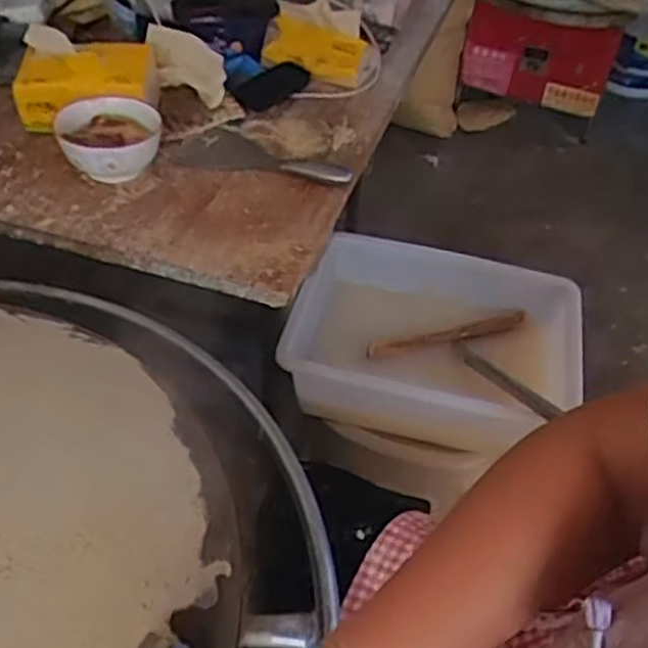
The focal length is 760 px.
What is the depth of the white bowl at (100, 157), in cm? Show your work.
Edge pixels: (53, 131), (161, 131)
Real size: about 12.7 cm
Size in pixels = 161 - 53 = 108 px
Distance = focal length * real size / size in pixels = 760 * 12.7 / 108 = 89.4 cm
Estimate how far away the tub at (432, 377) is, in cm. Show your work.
Edge pixels: (288, 315), (582, 383)
Real size: about 39.2 cm
Size in pixels = sqrt((582 - 288)^2 + (383 - 315)^2) = 302 px
Distance = focal length * real size / size in pixels = 760 * 39.2 / 302 = 98.6 cm
